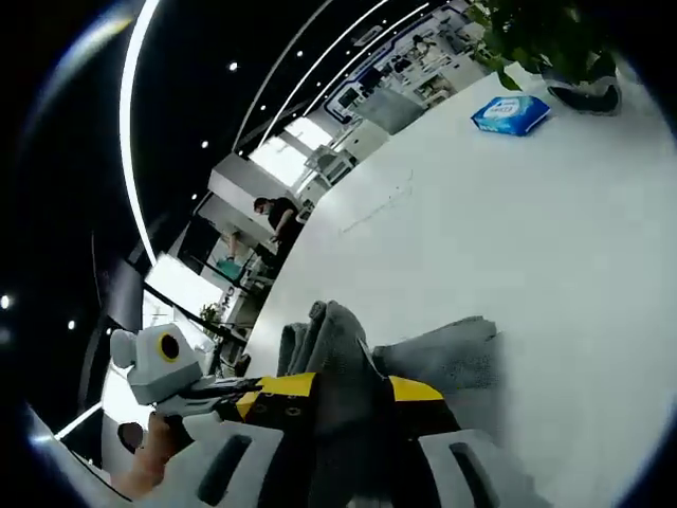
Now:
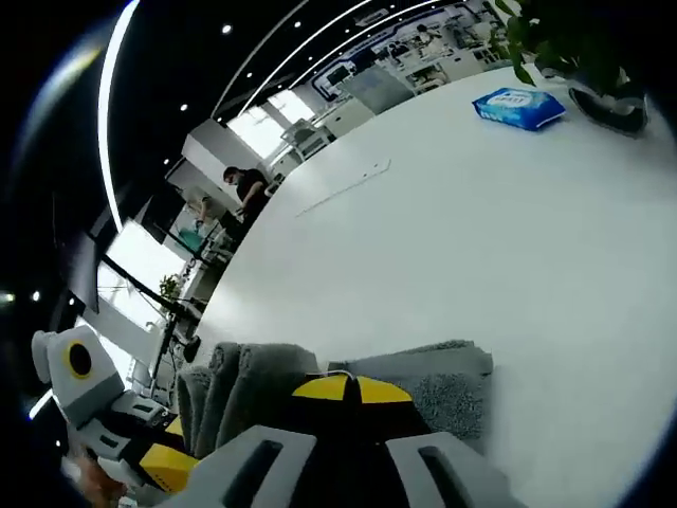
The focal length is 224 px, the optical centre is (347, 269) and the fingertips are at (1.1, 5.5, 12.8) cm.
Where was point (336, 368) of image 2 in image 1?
[380, 351]
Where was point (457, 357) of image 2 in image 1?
[468, 328]
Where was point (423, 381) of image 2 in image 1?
[443, 349]
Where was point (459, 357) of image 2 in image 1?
[470, 327]
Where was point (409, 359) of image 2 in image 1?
[433, 336]
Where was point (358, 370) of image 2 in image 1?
[396, 352]
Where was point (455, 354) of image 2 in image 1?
[467, 326]
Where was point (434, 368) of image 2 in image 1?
[451, 339]
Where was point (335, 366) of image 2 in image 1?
[379, 349]
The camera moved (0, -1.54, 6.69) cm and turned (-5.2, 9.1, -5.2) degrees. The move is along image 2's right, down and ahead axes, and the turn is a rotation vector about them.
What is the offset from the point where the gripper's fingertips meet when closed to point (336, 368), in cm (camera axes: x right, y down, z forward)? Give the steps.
Same point in image 1: (380, 351)
Lens distortion: small
With the camera's turn undone = (380, 351) rotated by (5.2, -9.1, 5.2) degrees = (337, 329)
Shift in y = 329 - 368 = -39 px
Pixels from centre = 329 - 269 = 60 px
Depth = (focal length * move down - pixels from centre * move ahead) / shift = (224 * (-1.54) - 60 * 6.69) / (-39) = (-344.96 - 401.4) / (-39) = -746.36 / (-39) = 19.1 cm
Right of the camera ≈ -1.0 cm
Down from the camera ≈ 9.1 cm
From the fingertips = (right, down, depth) - fingertips = (-1.0, 9.1, 19.1) - (1.1, 5.5, 12.8) = (-2.1, 3.6, 6.3) cm
If I closed now, would that point be between the fingertips? no
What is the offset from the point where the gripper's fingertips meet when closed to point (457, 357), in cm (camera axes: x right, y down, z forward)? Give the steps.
Same point in image 1: (468, 328)
Lens distortion: large, but it has little effect on this depth
With the camera's turn undone = (468, 328) rotated by (5.2, -9.1, 5.2) degrees = (419, 312)
Shift in y = 312 - 357 = -45 px
Pixels from centre = 312 - 269 = 43 px
Depth = (focal length * move down - pixels from centre * move ahead) / shift = (224 * (-1.54) - 43 * 6.69) / (-45) = (-344.96 - 287.67) / (-45) = -632.63 / (-45) = 14.1 cm
Right of the camera ≈ 8.0 cm
Down from the camera ≈ 6.4 cm
From the fingertips = (right, down, depth) - fingertips = (8.0, 6.4, 14.1) - (1.1, 5.5, 12.8) = (6.9, 0.9, 1.3) cm
If I closed now, would that point be between the fingertips? no
